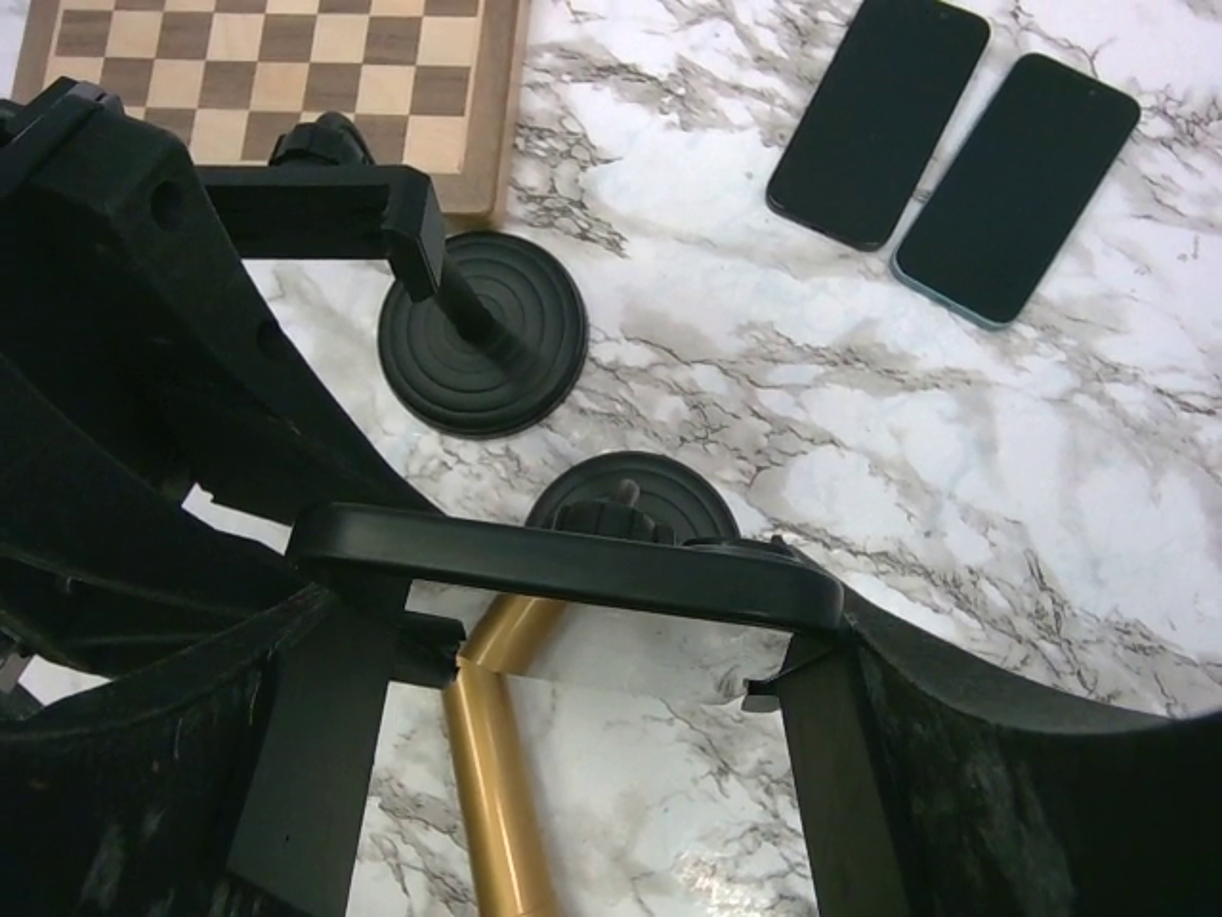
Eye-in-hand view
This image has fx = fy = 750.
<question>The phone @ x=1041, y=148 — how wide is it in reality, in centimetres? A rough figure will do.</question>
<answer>I'd say 7 centimetres.</answer>
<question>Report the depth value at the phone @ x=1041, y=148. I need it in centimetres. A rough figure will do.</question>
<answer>The phone @ x=1041, y=148 sits about 39 centimetres away.</answer>
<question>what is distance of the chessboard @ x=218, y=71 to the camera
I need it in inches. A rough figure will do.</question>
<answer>16 inches.</answer>
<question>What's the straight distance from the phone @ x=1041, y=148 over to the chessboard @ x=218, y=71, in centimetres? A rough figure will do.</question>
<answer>It's about 45 centimetres.</answer>
